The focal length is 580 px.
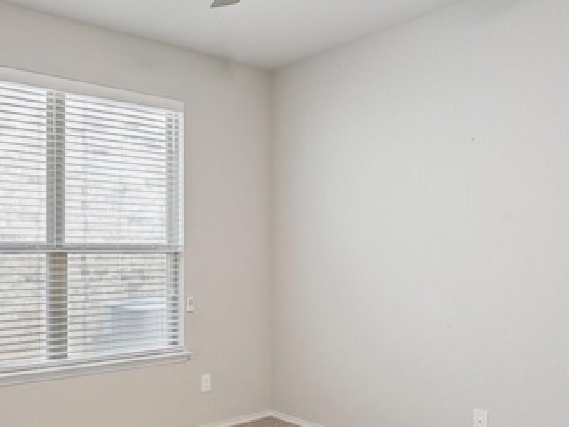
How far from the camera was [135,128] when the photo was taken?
145 inches

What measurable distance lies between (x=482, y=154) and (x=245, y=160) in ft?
5.40

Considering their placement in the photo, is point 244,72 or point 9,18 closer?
point 9,18

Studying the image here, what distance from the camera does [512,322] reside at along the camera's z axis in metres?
3.20

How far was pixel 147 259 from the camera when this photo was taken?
3734mm

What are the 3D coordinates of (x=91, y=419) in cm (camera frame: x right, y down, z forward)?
(-115, 123, 331)

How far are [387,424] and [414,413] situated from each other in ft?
0.69

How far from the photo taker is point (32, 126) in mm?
3168

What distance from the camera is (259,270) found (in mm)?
4373

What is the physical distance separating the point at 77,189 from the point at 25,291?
0.68 meters

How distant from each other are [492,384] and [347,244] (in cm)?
122

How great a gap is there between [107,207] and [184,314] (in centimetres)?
90

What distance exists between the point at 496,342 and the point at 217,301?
177cm

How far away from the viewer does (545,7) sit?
315cm

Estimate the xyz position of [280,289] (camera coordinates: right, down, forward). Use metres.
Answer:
(-0.04, 0.57, 4.38)

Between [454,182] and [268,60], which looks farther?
[268,60]

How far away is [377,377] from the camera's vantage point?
3755 mm

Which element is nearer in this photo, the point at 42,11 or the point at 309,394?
the point at 42,11

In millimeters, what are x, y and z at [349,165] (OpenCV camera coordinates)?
(408, -314, 3999)

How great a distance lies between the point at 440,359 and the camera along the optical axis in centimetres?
347

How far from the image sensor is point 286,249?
4.36m
